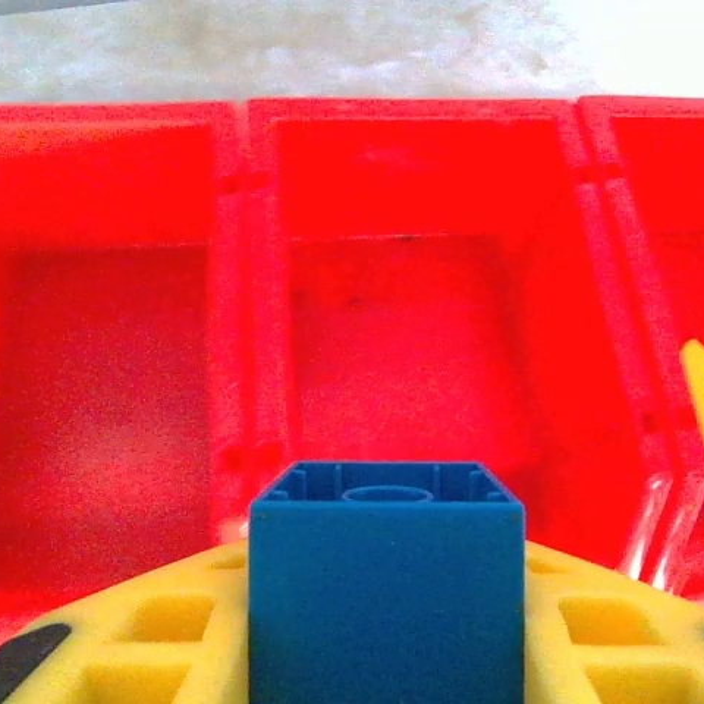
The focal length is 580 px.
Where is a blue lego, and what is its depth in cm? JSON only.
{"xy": [386, 571], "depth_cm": 6.3}
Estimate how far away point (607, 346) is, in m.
0.182
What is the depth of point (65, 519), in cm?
21.8
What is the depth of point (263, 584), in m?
0.063
